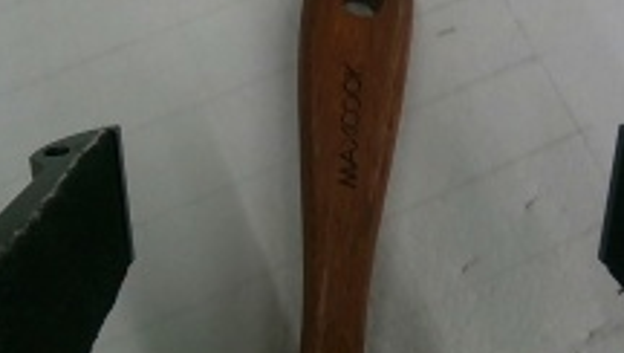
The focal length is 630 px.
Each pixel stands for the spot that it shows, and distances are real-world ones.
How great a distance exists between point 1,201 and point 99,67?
0.035 metres

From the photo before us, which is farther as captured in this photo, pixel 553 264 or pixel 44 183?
pixel 553 264

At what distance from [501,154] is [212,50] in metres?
0.067

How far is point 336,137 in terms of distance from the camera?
124 mm

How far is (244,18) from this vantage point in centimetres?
14.1

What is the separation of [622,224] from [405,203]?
0.047 meters

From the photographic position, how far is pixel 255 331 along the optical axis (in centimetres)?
12.8

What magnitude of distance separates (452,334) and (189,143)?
6.7 centimetres

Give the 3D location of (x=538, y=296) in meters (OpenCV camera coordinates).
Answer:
(0.046, 0.024, 0.131)

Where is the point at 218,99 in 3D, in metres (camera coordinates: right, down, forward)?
(-0.021, -0.017, 0.137)

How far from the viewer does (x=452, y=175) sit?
13.5cm

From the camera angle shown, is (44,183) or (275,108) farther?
(275,108)

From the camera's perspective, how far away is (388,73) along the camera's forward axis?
0.418 feet

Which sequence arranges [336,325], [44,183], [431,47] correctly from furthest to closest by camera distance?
[431,47], [336,325], [44,183]

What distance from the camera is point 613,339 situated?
0.426 feet

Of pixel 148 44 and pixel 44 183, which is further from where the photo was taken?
pixel 148 44

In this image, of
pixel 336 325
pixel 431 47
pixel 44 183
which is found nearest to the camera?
pixel 44 183

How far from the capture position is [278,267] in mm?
131

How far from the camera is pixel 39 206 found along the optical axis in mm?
71

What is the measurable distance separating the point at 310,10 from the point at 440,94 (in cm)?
3.4

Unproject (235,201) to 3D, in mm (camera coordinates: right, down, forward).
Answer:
(-16, 5, 133)

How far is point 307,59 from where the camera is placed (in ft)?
0.423
